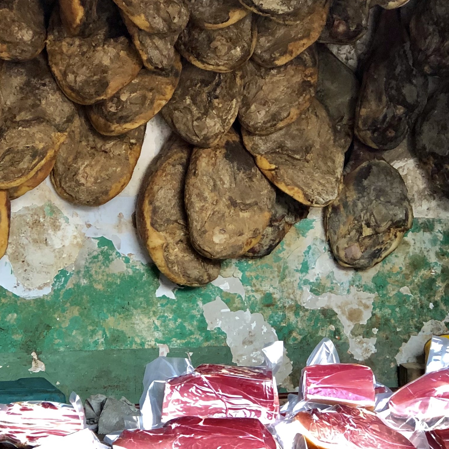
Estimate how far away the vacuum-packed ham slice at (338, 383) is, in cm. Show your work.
Opposite edges: (300, 380), (374, 387)
Physical span ~ 18.5 cm
Apparent span = sqrt((374 - 300)**2 + (387 - 380)**2) = 74 px
Focal length ~ 1180 px
Depth = focal length * physical span / apparent span = 1180 * 18.5 / 74 = 295.0 cm
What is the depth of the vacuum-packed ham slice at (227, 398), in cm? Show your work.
Opposite edges: (164, 392), (278, 395)
Physical span ~ 28.3 cm
Apparent span = sqrt((278 - 164)**2 + (395 - 392)**2) = 114 px
Depth = focal length * physical span / apparent span = 1180 * 28.3 / 114 = 292.9 cm
